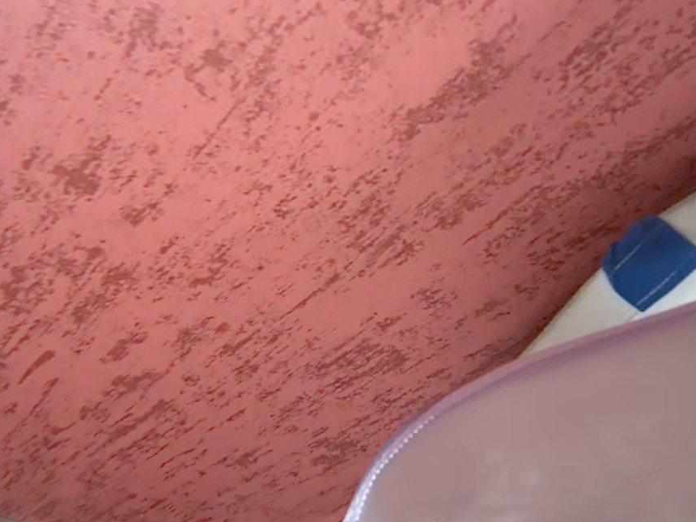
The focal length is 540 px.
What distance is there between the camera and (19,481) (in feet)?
1.969

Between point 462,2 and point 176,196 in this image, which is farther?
point 176,196

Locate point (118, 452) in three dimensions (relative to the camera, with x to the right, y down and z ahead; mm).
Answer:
(-233, 183, 553)

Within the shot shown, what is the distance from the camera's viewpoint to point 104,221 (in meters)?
0.346

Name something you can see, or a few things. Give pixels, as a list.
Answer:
- lilac pouch (693, 447)

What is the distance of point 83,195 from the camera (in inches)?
13.06

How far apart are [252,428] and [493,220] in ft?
1.002

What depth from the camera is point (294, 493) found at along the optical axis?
0.610 m

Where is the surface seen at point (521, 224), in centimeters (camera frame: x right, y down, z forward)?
(11.0, -2.1, 34.1)

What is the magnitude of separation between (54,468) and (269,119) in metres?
0.482

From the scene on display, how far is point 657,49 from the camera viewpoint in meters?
0.269

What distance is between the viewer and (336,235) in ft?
1.149

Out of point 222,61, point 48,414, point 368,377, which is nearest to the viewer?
point 222,61

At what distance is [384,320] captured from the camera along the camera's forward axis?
1.326 feet

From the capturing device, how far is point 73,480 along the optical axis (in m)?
0.598

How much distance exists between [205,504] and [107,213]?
0.418m

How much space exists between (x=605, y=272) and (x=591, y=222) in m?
0.089

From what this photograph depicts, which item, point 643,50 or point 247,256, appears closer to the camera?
point 643,50
